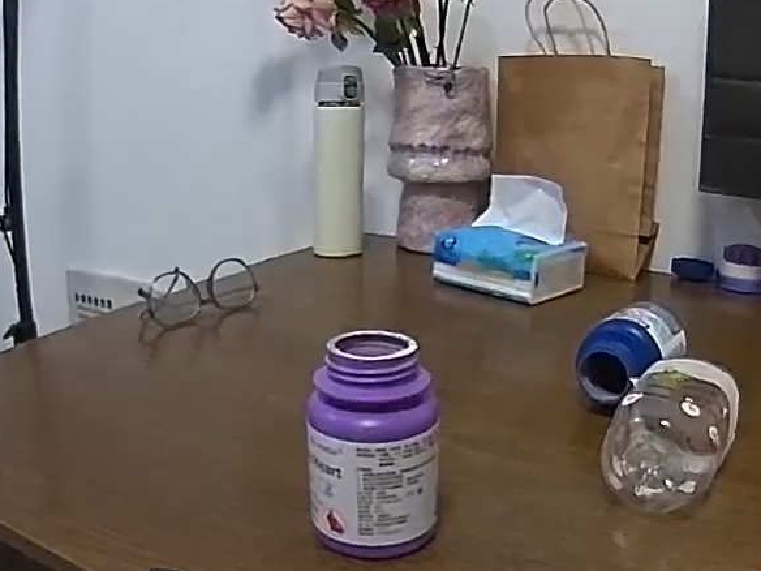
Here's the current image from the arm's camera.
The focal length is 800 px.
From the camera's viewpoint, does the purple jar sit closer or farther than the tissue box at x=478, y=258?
Closer
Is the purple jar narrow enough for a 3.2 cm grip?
No
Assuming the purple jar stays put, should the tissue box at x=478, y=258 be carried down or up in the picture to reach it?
Down
